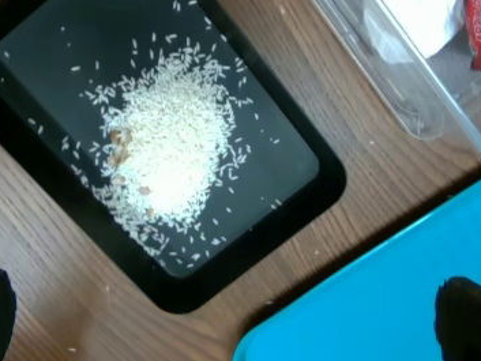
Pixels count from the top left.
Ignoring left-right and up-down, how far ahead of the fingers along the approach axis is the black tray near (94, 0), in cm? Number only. 28.2
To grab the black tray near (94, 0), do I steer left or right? left
